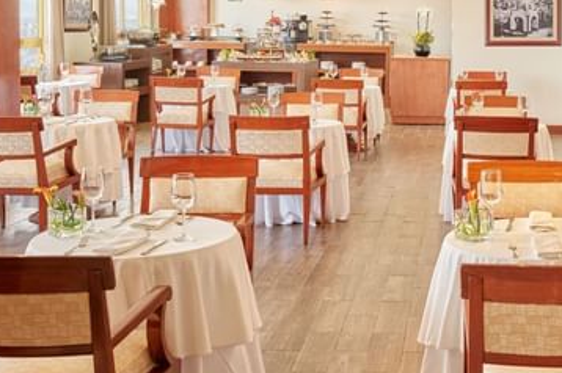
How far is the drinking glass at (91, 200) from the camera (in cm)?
389.0
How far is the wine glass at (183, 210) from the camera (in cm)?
393.6
